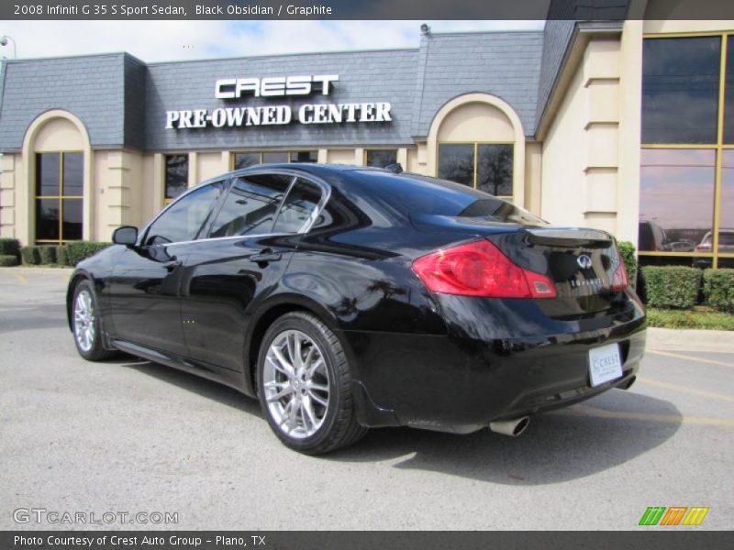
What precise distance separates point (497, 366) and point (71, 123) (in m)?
20.6

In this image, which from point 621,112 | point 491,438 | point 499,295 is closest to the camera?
point 499,295

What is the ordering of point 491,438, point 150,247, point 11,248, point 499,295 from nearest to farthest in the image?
point 499,295 < point 491,438 < point 150,247 < point 11,248

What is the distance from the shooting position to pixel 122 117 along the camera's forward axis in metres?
18.6

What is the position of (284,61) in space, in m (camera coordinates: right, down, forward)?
(-2.50, -6.49, 18.14)

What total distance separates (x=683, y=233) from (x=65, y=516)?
9858 millimetres

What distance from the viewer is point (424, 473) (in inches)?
119

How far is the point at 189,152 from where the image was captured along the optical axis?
1927 cm

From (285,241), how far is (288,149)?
15389mm

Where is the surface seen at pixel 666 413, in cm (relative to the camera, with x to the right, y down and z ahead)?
(207, 96, 412)

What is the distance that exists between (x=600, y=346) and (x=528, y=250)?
0.63 metres

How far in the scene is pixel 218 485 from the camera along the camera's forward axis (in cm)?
285

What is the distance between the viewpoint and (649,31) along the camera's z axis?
930 cm

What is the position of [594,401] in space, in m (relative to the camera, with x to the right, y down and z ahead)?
(1.69, 0.93, 4.41)

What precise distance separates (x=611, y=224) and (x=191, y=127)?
14076 millimetres

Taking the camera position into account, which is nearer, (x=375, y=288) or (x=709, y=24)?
(x=375, y=288)

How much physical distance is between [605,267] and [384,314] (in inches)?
51.0

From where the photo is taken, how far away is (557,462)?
3.16 m

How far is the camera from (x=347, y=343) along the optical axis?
9.70 ft

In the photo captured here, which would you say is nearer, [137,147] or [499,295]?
[499,295]

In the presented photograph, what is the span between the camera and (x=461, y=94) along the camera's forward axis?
52.5 feet

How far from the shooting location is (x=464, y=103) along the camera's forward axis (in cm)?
1603
